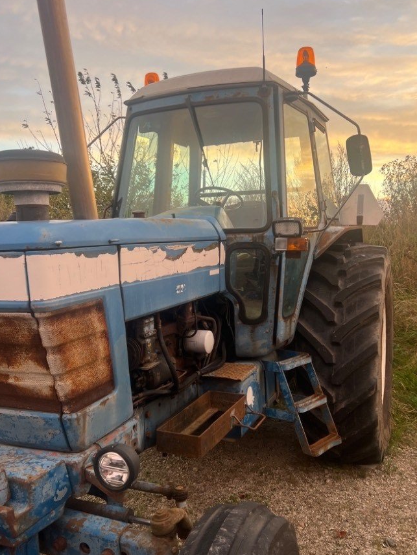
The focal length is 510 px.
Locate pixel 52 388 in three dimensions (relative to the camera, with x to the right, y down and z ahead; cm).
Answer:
(-47, 33, 152)

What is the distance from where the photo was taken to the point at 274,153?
2.64 meters

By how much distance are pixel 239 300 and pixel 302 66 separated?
1397 mm

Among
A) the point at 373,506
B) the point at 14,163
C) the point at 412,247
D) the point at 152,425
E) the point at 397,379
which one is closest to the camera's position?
the point at 14,163

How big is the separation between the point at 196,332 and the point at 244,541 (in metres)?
1.02

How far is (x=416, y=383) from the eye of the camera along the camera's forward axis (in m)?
3.94

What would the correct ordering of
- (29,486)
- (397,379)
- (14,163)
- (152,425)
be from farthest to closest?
1. (397,379)
2. (152,425)
3. (14,163)
4. (29,486)

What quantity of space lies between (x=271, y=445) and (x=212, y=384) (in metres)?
1.06

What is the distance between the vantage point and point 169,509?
1.48m

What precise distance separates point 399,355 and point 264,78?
9.32 ft

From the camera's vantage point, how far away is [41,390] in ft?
5.03

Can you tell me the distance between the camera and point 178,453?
192 centimetres

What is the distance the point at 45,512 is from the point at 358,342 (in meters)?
1.80

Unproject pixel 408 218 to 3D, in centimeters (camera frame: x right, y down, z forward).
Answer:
(266, -78, 666)

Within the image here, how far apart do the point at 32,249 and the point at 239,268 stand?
4.49 ft

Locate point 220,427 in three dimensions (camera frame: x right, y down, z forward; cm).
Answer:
(5, 62, 207)

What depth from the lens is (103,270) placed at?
1667mm

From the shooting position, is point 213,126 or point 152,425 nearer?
point 152,425

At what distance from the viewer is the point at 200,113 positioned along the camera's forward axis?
9.05 feet

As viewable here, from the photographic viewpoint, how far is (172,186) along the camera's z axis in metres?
3.00

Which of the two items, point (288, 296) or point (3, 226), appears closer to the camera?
point (3, 226)

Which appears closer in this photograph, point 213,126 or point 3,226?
point 3,226

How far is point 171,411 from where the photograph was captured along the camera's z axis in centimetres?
226
